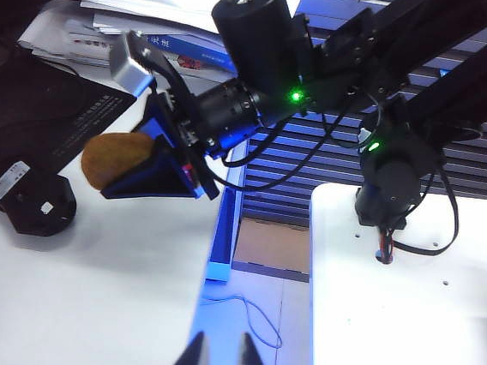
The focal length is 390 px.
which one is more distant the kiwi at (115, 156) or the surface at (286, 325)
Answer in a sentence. Between the surface at (286, 325) and the kiwi at (115, 156), the one that lies farther from the camera is the surface at (286, 325).
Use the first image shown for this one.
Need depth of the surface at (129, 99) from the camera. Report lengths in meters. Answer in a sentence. From where the picture was taken, the surface at (129, 99) is about 0.605 metres away.
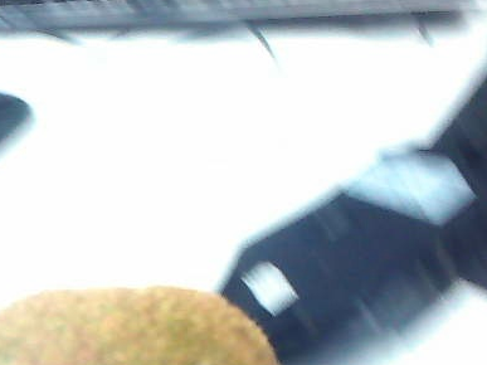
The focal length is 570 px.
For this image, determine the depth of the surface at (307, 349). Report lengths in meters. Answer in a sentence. The picture puts the surface at (307, 349) at a depth of 0.161 metres.
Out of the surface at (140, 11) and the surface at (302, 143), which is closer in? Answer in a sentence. Of the surface at (302, 143) and the surface at (140, 11), the one nearer the lens is the surface at (302, 143).
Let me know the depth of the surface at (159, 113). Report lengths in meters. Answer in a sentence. In camera coordinates, the surface at (159, 113) has a depth of 0.311 metres.
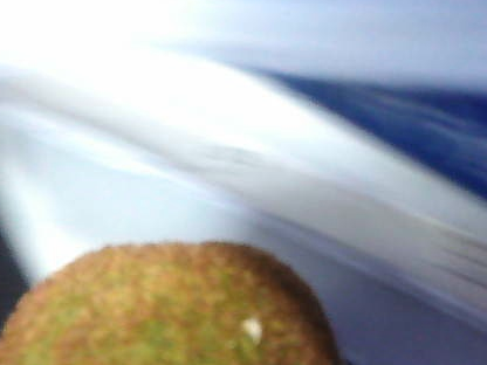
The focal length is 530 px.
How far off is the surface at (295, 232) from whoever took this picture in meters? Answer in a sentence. The depth at the surface at (295, 232) is 0.141 metres.
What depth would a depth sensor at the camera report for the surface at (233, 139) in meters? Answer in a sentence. The surface at (233, 139) is at a depth of 0.164 metres.
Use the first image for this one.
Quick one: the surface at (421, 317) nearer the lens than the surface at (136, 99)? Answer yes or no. Yes
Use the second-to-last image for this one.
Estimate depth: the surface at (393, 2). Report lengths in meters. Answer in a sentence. In camera coordinates, the surface at (393, 2) has a depth of 0.308 metres.
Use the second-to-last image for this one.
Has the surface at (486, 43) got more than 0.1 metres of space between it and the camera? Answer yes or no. Yes
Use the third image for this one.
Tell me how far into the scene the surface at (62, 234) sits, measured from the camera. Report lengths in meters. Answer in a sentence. Seen from the camera, the surface at (62, 234) lies at a depth of 0.161 metres.
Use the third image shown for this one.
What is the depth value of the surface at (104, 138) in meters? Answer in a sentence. Measured from the camera, the surface at (104, 138) is 0.180 metres away.
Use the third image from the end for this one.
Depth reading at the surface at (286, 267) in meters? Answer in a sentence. The distance from the camera to the surface at (286, 267) comes out to 1.278 metres.
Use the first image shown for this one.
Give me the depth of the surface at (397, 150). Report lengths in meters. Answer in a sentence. The depth at the surface at (397, 150) is 0.367 metres.
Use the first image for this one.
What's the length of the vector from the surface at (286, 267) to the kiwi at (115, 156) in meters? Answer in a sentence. The distance separating the surface at (286, 267) and the kiwi at (115, 156) is roughly 1.013 metres.
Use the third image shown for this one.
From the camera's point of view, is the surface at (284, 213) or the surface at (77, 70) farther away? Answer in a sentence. Comparing the surface at (284, 213) and the surface at (77, 70), the more distant object is the surface at (77, 70).
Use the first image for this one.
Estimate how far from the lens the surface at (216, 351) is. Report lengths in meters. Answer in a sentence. Measured from the camera, the surface at (216, 351) is 1.124 metres away.
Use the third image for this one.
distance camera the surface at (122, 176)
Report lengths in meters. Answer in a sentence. From the lens, the surface at (122, 176) is about 0.171 metres away.
